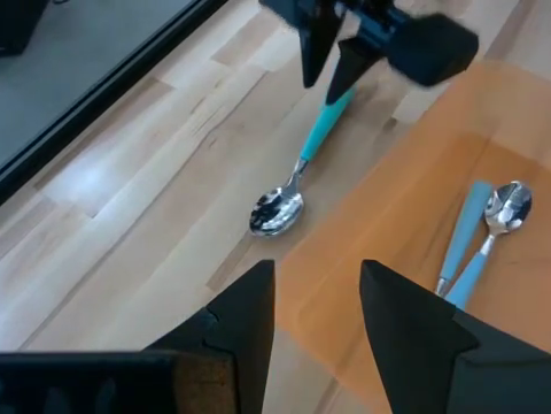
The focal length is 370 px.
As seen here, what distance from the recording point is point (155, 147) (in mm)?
380

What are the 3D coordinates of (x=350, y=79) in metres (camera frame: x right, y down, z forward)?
(0.061, -0.103, 0.301)

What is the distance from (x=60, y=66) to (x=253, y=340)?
239.6cm

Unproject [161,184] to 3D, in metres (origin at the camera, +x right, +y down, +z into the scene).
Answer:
(-0.108, -0.021, 0.355)

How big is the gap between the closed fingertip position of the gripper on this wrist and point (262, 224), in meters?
0.195

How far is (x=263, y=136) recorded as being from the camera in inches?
14.37

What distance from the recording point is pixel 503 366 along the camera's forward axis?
0.151 feet

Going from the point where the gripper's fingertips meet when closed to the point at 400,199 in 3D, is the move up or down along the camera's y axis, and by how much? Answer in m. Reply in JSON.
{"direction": "up", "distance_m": 0.026}

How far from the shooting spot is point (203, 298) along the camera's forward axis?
292 millimetres

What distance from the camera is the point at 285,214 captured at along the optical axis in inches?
12.04

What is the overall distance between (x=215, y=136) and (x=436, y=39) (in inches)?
8.76

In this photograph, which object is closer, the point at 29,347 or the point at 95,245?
the point at 29,347

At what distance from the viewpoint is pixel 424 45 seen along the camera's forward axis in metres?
0.221

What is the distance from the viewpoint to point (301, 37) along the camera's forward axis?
1.000 feet

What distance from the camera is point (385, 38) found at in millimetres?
240

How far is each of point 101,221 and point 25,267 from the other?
0.075 metres

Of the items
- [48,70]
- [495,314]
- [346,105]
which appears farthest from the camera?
[48,70]

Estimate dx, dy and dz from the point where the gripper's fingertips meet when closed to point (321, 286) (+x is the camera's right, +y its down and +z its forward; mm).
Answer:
(23, 40, 172)

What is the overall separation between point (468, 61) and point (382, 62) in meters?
0.163

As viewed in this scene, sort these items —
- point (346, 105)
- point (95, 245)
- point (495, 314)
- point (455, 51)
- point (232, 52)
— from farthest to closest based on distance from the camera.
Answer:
point (232, 52) > point (346, 105) > point (95, 245) > point (495, 314) > point (455, 51)

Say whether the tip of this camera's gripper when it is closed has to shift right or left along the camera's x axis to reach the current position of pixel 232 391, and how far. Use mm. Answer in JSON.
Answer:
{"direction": "left", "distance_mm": 19}

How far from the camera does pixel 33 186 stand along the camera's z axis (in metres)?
0.380

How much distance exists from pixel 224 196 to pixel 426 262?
7.03 inches

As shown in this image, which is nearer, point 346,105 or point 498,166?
point 498,166

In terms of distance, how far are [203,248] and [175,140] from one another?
0.424ft

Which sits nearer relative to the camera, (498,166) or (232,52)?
(498,166)

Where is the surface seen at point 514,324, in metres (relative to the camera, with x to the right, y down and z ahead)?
(0.163, 0.080, 0.246)
